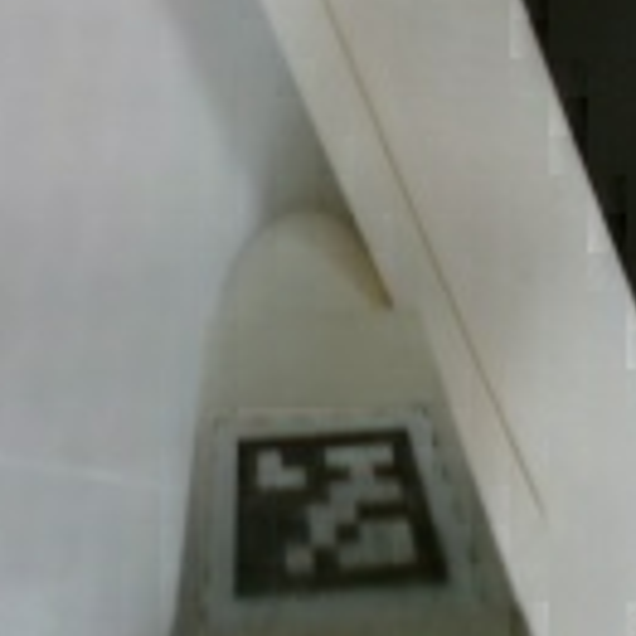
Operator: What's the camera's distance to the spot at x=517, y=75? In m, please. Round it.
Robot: 0.11 meters
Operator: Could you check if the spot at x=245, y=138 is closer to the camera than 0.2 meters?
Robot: yes
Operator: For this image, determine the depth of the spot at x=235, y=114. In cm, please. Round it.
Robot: 13 centimeters
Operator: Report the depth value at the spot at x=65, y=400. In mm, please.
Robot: 141 millimeters
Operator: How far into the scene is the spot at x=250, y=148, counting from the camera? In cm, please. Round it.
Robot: 13 centimeters
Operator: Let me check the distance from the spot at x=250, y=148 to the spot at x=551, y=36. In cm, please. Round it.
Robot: 5 centimeters
